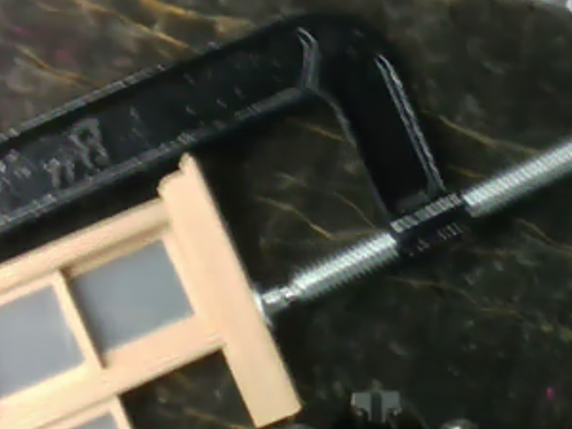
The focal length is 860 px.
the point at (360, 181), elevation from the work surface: 0.000 meters.
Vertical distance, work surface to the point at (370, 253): 0.020 meters.
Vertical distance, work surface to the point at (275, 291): 0.016 meters.
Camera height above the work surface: 0.420 meters.
